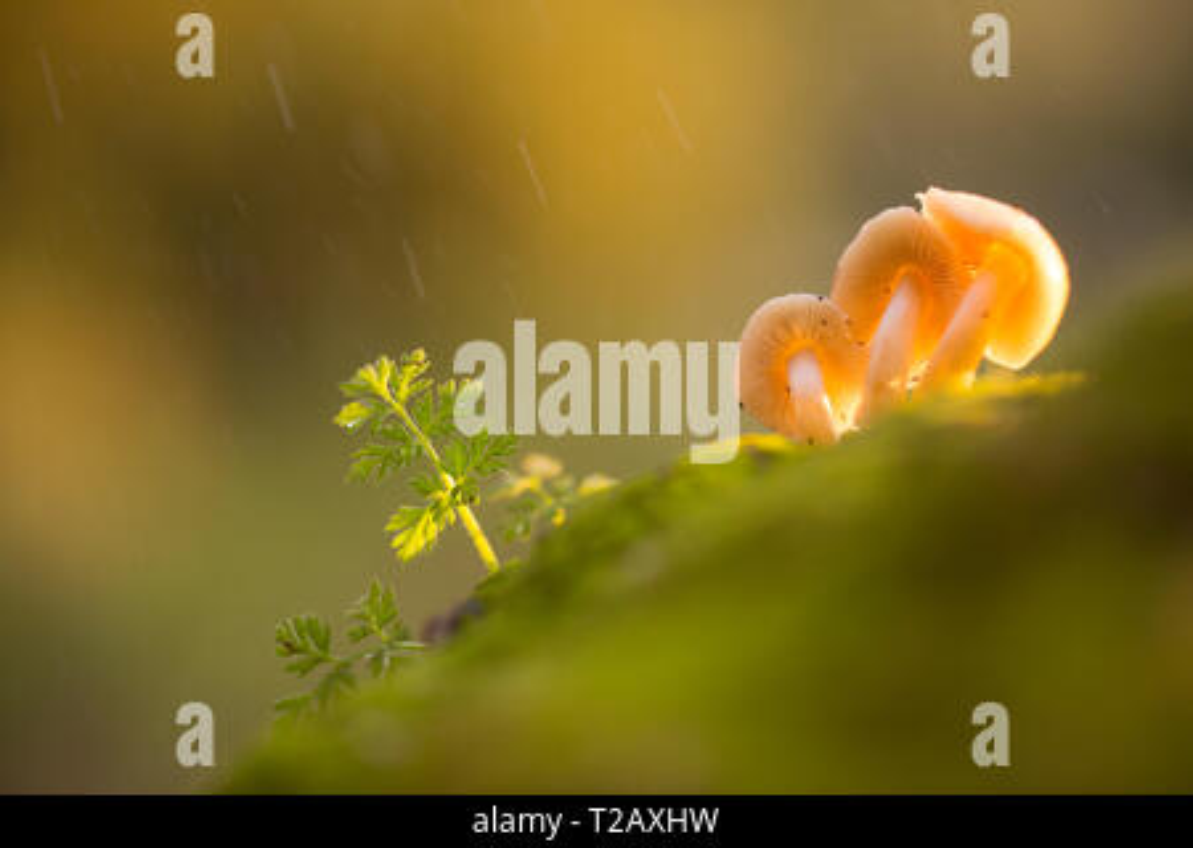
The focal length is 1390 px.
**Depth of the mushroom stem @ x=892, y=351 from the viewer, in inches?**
Approx. 8.1 in

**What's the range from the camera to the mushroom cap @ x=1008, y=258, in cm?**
Approx. 19.8 cm

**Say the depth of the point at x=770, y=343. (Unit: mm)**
Approx. 216 mm

